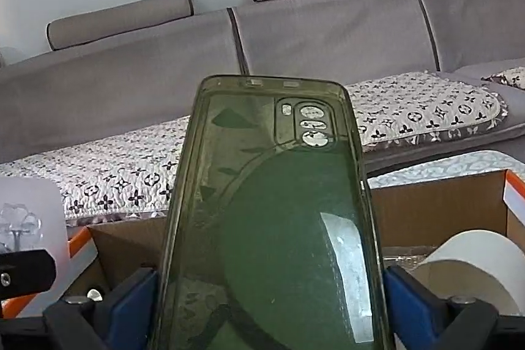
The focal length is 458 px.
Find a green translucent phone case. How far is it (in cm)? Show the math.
Position in the image: (274, 245)
Opposite edges: (165, 236), (378, 239)
Apparent span = √((378 − 165)² + (239 − 236)²) = 213 px
Actual span ≈ 5.8 cm
Depth = focal length × actual span / apparent span = 458 × 5.8 / 213 = 12.5 cm
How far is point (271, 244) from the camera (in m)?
0.120
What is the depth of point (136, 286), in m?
0.103
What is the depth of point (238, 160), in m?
0.140
